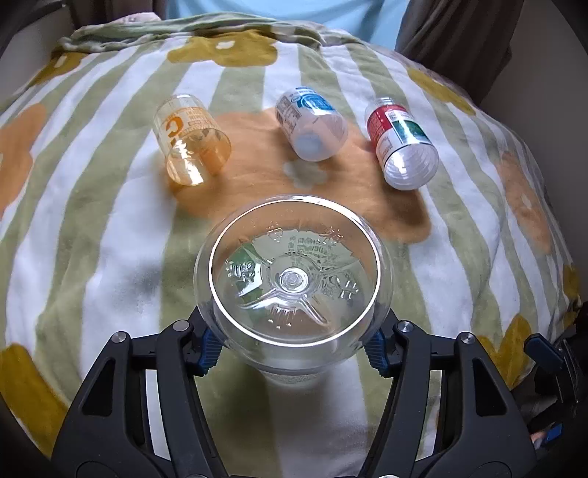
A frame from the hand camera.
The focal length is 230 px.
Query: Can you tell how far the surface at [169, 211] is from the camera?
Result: about 0.167m
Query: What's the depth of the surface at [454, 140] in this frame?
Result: about 0.341m
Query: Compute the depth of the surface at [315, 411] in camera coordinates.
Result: about 0.112m
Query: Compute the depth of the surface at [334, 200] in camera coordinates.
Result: about 0.205m
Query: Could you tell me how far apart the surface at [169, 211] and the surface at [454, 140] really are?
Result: about 0.483m
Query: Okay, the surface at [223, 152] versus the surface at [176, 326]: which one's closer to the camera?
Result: the surface at [176, 326]
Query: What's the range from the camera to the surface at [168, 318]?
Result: about 0.128m
